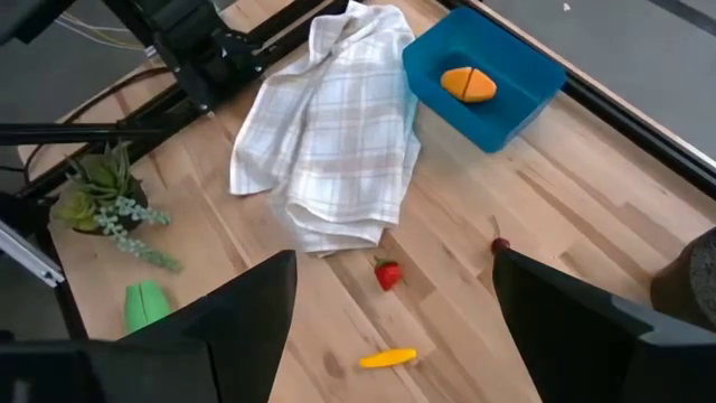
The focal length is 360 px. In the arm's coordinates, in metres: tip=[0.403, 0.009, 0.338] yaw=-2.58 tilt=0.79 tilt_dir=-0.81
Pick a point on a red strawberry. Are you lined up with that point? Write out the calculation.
Red strawberry: pixel (388, 274)
Spot straight below the gripper: (433, 333)
Gap right in the image ≈ -0.047 m
Gap up in the image ≈ 0.065 m
Image right, in the arm's axes = (cos(yaw), sin(yaw)) = (cos(-2.58), sin(-2.58)) = (-0.846, -0.533)
Image up, in the arm's axes = (-sin(yaw), cos(yaw)) = (0.533, -0.846)
Move = gap right × image right + gap up × image up = -0.047 × (-0.846, -0.533) + 0.065 × (0.533, -0.846) = (0.074, -0.030) m
Goal = tip + move = (0.403, 0.009) + (0.074, -0.030) = (0.477, -0.021) m
Length of the move = √(0.074² + (-0.030)²) = 0.080 m
Lined up (within 0.02 m)? 0.080 ≥ 0.02, so no
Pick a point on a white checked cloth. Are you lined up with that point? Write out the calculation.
White checked cloth: pixel (327, 147)
Spot straight below the gripper: (433, 333)
Gap right in the image ≈ -0.131 m
Gap up in the image ≈ 0.249 m
Image right, in the arm's axes = (cos(yaw), sin(yaw)) = (cos(-2.58), sin(-2.58)) = (-0.846, -0.533)
Image up, in the arm's axes = (-sin(yaw), cos(yaw)) = (0.533, -0.846)
Move = gap right × image right + gap up × image up = -0.131 × (-0.846, -0.533) + 0.249 × (0.533, -0.846) = (0.244, -0.141) m
Goal = tip + move = (0.403, 0.009) + (0.244, -0.141) = (0.647, -0.132) m
Length of the move = √(0.244² + (-0.141)²) = 0.282 m
Lined up (within 0.02 m)? 0.282 ≥ 0.02, so no
